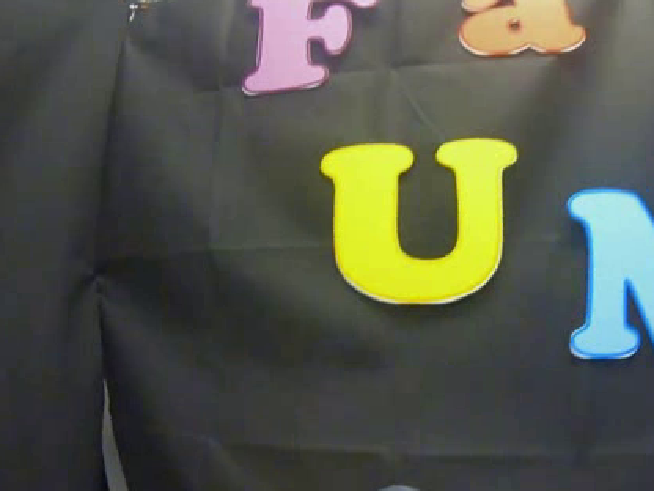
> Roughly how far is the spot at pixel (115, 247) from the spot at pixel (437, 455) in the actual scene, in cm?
67.2
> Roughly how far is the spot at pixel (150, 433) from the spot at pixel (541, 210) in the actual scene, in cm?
77.7
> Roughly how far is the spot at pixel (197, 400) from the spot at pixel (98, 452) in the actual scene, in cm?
23.2
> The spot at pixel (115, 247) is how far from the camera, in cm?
84.6
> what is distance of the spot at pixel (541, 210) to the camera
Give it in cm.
69.8
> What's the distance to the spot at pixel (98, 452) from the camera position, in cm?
77.6
